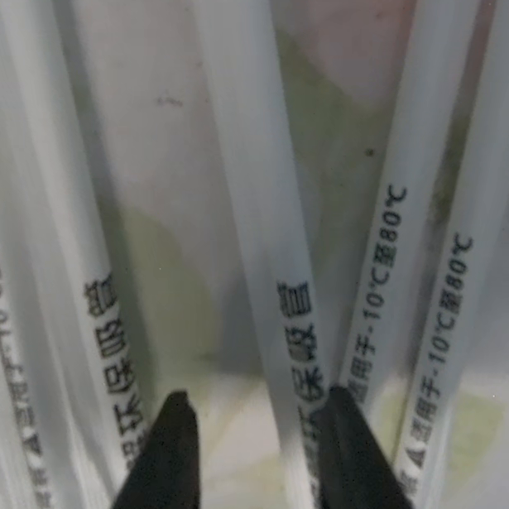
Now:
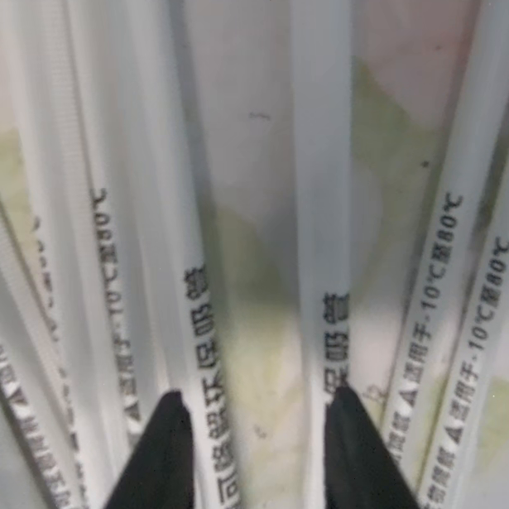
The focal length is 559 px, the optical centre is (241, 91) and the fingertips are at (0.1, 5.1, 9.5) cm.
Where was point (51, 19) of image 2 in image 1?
out of view
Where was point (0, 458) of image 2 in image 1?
out of view
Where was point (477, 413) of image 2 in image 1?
[443, 433]
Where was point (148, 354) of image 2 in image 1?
[46, 380]
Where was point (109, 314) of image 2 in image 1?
out of view
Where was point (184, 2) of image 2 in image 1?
out of view
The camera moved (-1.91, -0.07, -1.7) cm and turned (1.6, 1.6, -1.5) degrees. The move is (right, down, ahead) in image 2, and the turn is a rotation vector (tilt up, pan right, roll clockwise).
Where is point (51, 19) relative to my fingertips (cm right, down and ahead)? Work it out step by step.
In image 1: out of view, so can't triangulate
Depth by eye ≈ 10.1 cm
Right of the camera = (x - centre x) · depth / focal length = (51 - 241) · 10.1 / 559 = -3.4 cm
Down from the camera = (y - centre y) · depth / focal length = (19 - 91) · 10.1 / 559 = -1.3 cm
From the fingertips = (right, down, depth) - fingertips = (-3.4, -1.3, 10.1) - (0.1, 5.1, 9.5) = (-3.5, -6.4, 0.6) cm
Between the fingers? no
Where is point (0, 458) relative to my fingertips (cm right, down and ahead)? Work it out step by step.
In image 1: out of view, so can't triangulate
Depth by eye ≈ 11.8 cm
Right of the camera ≈ -5.1 cm
Down from the camera ≈ 7.2 cm
From the fingertips = (right, down, depth) - fingertips = (-5.1, 7.2, 11.8) - (0.1, 5.1, 9.5) = (-5.2, 2.1, 2.3) cm
Between the fingers? no
